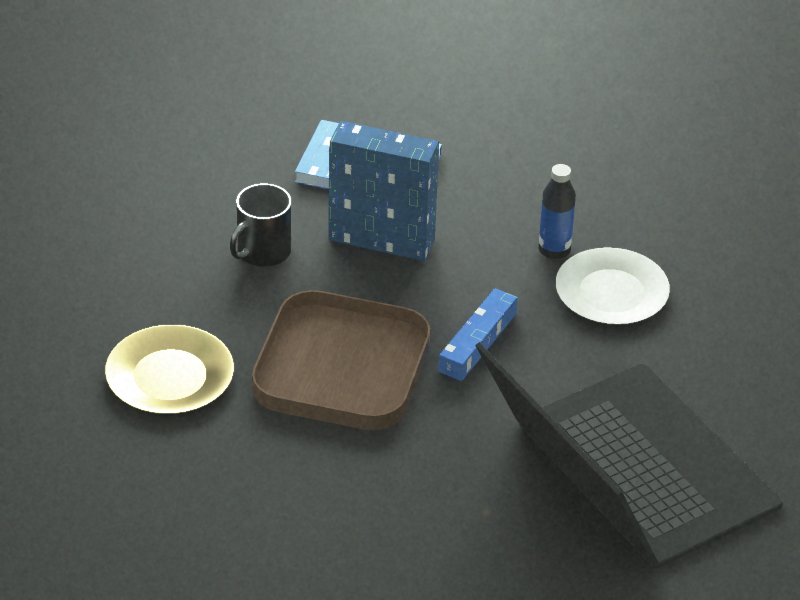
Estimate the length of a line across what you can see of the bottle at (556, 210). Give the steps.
Physical size ≈ 5.1 cm
Edge pixels: (541, 210), (573, 212)
Size in pixels = sqrt((573 - 541)^2 + (212 - 210)^2) = 32 px
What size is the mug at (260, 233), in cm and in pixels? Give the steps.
Physical size ≈ 13.0 cm
Edge pixels: (260, 184), (260, 265)
Size in pixels = 265 - 184 = 81 px
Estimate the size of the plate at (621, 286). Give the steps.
Physical size ≈ 17.8 cm
Edge pixels: (556, 286), (668, 286)
Size in pixels = 668 - 556 = 112 px
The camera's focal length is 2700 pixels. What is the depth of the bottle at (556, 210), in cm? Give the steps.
Depth = focal length * physical size / size in pixels = 2700 * 5.1 / 32 = 430.3 cm
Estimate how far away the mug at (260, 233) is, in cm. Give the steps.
Depth = focal length * physical size / size in pixels = 2700 * 13.0 / 81 = 433.3 cm
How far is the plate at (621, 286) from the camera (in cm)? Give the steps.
Depth = focal length * physical size / size in pixels = 2700 * 17.8 / 112 = 429.1 cm
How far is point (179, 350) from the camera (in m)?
4.16
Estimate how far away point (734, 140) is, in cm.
457.8
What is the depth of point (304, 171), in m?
4.45
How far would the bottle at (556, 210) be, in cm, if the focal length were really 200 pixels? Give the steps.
Depth = focal length * physical size / size in pixels = 200 * 5.1 / 32 = 31.9 cm
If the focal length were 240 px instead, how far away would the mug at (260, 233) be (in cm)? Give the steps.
Depth = focal length * physical size / size in pixels = 240 * 13.0 / 81 = 38.5 cm
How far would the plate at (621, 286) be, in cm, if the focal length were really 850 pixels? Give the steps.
Depth = focal length * physical size / size in pixels = 850 * 17.8 / 112 = 135.1 cm
